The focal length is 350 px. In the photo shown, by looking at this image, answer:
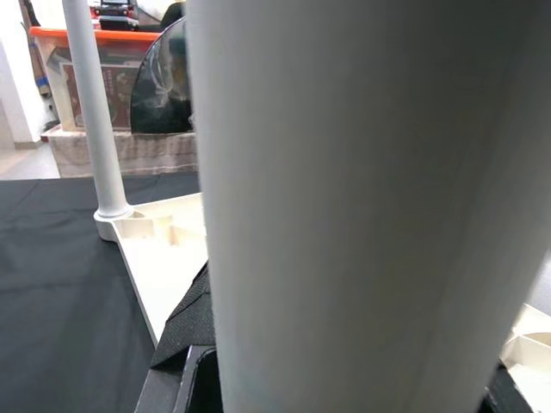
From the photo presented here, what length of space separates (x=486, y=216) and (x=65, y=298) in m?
0.480

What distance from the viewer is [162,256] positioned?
448 millimetres

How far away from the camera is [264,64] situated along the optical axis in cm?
3.9

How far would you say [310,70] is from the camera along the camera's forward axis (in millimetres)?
38

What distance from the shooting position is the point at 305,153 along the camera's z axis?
0.041 m

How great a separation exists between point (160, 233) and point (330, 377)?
0.477 metres

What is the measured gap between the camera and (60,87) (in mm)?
1052

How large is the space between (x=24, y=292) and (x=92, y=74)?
0.939 feet

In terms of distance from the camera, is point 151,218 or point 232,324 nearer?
point 232,324

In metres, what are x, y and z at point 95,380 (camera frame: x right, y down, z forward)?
(-0.166, 0.168, 0.322)

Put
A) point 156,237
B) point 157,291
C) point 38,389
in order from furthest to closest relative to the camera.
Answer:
point 156,237 > point 157,291 > point 38,389

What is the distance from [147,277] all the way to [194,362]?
1.220ft

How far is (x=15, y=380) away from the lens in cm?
32.0

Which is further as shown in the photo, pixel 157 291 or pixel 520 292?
pixel 157 291

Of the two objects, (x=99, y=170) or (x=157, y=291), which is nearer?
(x=157, y=291)

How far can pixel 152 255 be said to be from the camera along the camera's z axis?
44.9 centimetres

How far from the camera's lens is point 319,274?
46mm

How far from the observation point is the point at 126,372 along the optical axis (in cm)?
33.0

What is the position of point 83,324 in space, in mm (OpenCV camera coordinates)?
(-211, 137, 382)

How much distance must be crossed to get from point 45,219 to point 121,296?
0.264 m

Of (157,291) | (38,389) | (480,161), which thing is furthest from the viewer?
(157,291)

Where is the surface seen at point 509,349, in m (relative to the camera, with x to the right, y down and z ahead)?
(0.218, 0.139, 0.322)

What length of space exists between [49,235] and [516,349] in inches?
24.37
